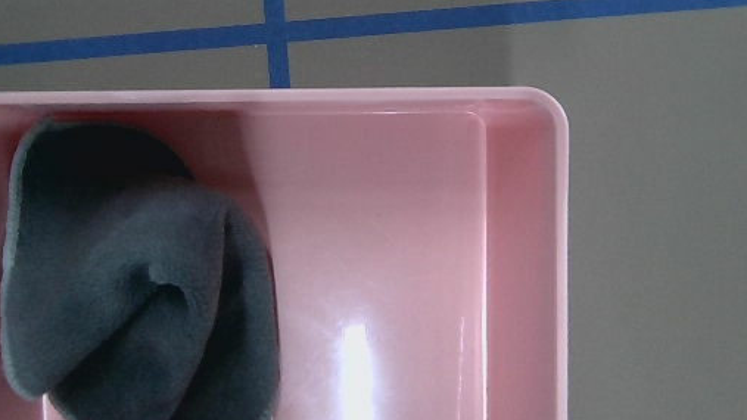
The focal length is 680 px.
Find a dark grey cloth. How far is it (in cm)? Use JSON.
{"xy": [140, 291], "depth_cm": 28.1}
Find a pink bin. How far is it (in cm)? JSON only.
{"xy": [522, 291], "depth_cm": 27.6}
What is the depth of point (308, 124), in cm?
32.9
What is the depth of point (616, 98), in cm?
32.8
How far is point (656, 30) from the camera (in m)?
0.326
